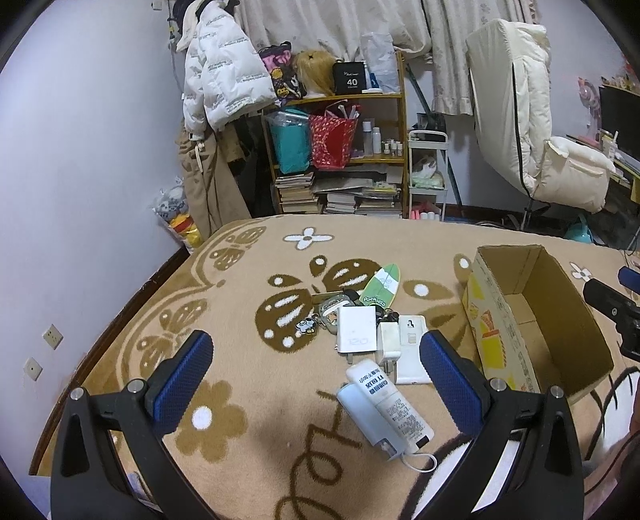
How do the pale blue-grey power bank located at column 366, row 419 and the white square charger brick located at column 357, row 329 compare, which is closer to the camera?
the pale blue-grey power bank

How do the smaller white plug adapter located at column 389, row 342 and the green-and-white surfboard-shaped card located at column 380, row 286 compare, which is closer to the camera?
the smaller white plug adapter

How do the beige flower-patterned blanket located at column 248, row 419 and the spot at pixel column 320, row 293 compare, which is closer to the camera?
the beige flower-patterned blanket located at column 248, row 419

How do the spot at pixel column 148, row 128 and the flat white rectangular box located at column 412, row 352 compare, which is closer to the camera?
the flat white rectangular box located at column 412, row 352

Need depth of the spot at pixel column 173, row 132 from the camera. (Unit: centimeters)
114.0 centimeters

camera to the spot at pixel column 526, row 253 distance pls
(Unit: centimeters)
29.3 centimeters

